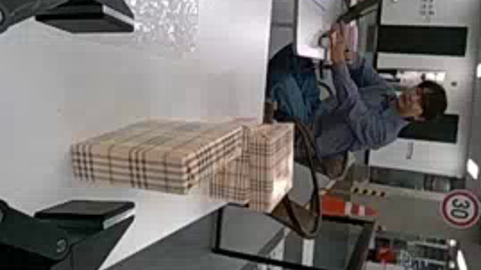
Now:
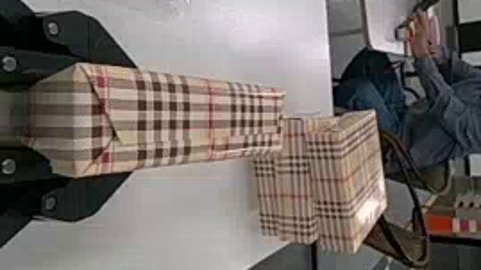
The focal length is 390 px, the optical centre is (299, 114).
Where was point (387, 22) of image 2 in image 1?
[313, 31]
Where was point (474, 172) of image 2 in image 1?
[372, 162]
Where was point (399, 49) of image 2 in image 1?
[320, 54]
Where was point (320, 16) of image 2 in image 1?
[264, 44]
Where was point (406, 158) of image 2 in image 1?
[313, 146]
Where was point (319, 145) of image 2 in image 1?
[257, 146]
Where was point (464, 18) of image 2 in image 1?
[385, 20]
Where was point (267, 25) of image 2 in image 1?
[229, 55]
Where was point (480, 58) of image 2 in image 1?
[393, 59]
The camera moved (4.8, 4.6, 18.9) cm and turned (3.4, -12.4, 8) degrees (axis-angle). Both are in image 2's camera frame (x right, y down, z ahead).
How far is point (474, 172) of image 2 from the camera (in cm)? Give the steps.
Same point in image 1: (372, 162)
Lens distortion: small
With the camera's turn undone = (372, 162) rotated by (-3.4, 12.4, -8) degrees = (474, 172)
Shift in x = 474 - 474 = 0 px, too small to triangulate
Depth by eye: about 989.2 cm
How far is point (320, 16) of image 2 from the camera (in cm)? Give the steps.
Same point in image 1: (264, 44)
Lens distortion: small
With the camera's turn undone = (264, 44) rotated by (-3.4, 12.4, -8) degrees = (341, 67)
Shift in y = 67 - 16 = 51 px
Pixels from centre = 67 - 114 = -47 px
Depth = (focal length * move down - pixels from centre * move ahead) / shift = (390 * 4.6 - (-47) * 18.9) / 51 = (1794 - (-888.3)) / 51 = 2682.3 / 51 = 52.6 cm
